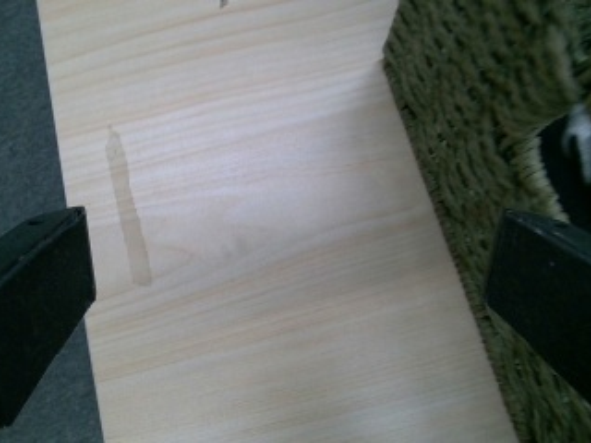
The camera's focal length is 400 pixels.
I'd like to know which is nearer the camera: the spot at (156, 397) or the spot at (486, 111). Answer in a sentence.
The spot at (486, 111) is in front.
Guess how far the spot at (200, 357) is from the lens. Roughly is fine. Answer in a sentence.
I'd say 185 millimeters.
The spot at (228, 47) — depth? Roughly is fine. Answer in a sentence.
It's roughly 224 millimeters from the lens.
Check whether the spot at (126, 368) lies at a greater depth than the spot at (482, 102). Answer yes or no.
yes
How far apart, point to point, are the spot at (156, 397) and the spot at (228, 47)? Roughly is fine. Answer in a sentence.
I'd say 189 millimeters.
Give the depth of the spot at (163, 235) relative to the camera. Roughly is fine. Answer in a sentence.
That's 197 millimeters.
